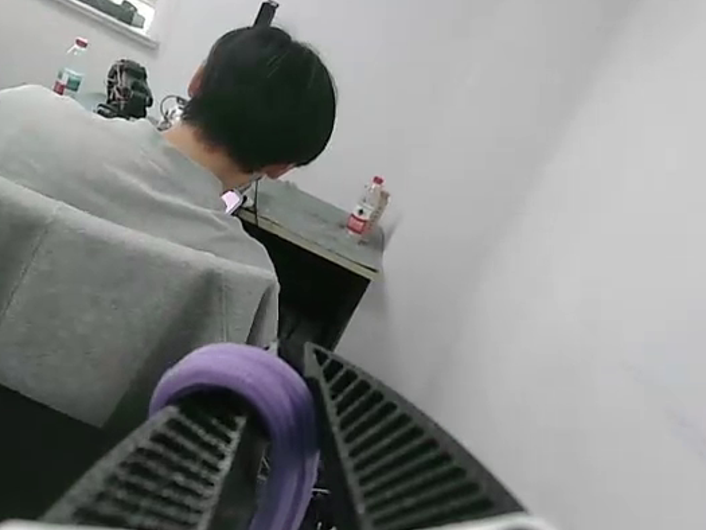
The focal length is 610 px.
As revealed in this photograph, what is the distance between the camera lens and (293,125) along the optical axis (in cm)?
78.4

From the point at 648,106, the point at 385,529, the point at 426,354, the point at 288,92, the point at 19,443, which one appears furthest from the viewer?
the point at 426,354

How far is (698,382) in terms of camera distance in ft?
2.537

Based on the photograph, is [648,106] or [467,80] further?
[467,80]

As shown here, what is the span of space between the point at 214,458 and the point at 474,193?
200.4cm

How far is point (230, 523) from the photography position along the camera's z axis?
0.098m

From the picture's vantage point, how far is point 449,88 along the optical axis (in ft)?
7.805

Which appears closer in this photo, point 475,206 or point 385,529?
point 385,529

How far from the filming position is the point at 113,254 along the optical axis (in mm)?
636

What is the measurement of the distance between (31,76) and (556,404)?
8.252 feet

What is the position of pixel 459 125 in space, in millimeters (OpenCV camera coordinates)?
(409, -536, 2348)

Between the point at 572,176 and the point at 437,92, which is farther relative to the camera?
the point at 437,92

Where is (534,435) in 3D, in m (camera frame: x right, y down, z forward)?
(0.318, 0.298, 1.091)

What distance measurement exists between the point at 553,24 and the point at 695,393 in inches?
62.06

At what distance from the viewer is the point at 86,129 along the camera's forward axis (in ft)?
2.372

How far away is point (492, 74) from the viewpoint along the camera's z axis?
7.442 ft

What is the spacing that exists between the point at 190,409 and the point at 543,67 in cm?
201.0

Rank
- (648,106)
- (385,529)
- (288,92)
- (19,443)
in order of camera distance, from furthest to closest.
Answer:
1. (648,106)
2. (288,92)
3. (19,443)
4. (385,529)

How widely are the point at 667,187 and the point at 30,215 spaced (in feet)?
3.153

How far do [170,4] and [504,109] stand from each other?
1.398 meters

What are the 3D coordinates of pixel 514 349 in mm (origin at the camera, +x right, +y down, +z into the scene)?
(342, 178, 1313)

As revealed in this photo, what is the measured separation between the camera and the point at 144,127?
2.495 ft

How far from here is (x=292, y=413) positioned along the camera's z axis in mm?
115
